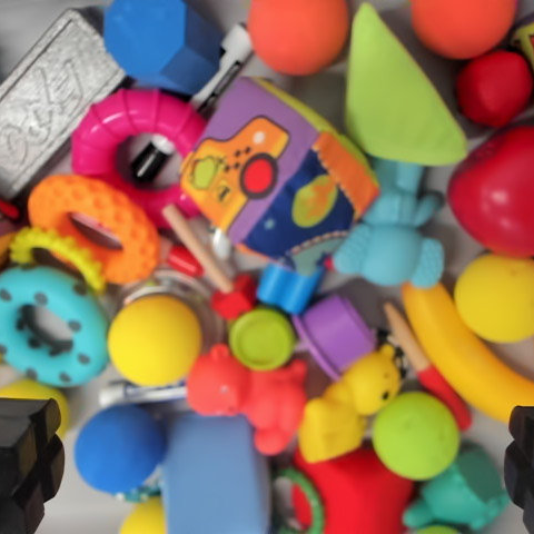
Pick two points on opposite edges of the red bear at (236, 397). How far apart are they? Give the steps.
True size ≈ 8.1 cm
Edge pixels: (187, 387), (303, 412)
Size in pixels = √((303 - 187)² + (412 - 387)²) = 119 px
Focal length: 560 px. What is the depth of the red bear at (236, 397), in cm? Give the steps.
Depth = focal length × true size / size in pixels = 560 × 8.1 / 119 = 38.1 cm
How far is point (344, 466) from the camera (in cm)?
41.8
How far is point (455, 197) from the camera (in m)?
0.358
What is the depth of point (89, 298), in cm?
38.2
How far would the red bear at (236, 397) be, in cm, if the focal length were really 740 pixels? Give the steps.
Depth = focal length × true size / size in pixels = 740 × 8.1 / 119 = 50.4 cm
